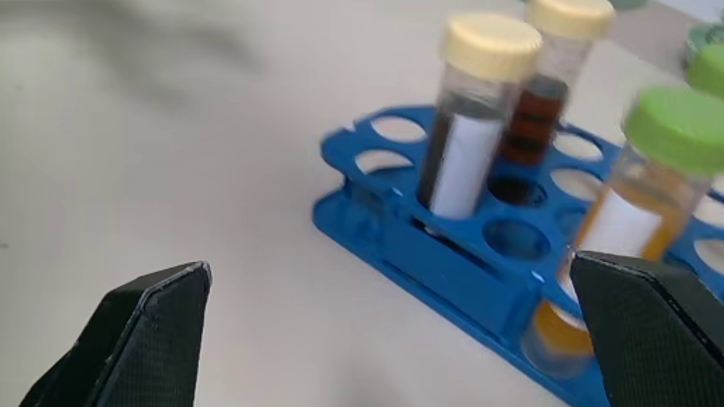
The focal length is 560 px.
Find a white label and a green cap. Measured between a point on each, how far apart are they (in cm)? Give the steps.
White label: at (472, 140), depth ≈ 20.7 cm
Green cap: at (688, 130), depth ≈ 15.6 cm
Difference across the image ≈ 5.1 cm
Depth difference = 20.7 - 15.6 = 5.1 cm
Distance = sqrt(difference across the image^2 + depth difference^2) = sqrt(5.1^2 + 5.1^2) = 7.2 cm
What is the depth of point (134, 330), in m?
0.071
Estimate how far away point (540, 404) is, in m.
0.222
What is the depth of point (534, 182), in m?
0.261
